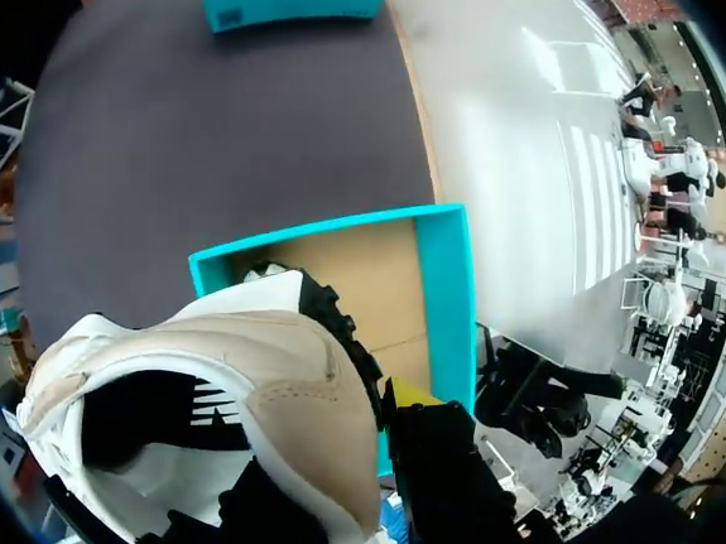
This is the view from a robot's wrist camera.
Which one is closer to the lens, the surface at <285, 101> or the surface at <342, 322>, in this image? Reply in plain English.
Closer: the surface at <342, 322>
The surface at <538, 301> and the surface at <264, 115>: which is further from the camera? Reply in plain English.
Probably the surface at <538, 301>.
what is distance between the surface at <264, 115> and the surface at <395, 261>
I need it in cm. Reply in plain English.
Straight line: 31.1 centimeters.
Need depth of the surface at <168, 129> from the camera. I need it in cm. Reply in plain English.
29.2 centimeters, roughly.
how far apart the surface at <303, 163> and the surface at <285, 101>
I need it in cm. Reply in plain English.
My estimate is 11.1 centimeters.
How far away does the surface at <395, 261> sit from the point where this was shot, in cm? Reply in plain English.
Its depth is about 41.4 centimeters.
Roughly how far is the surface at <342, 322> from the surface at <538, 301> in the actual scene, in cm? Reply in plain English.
The distance is about 91.6 centimeters.
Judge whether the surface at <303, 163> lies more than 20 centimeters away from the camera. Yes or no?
yes
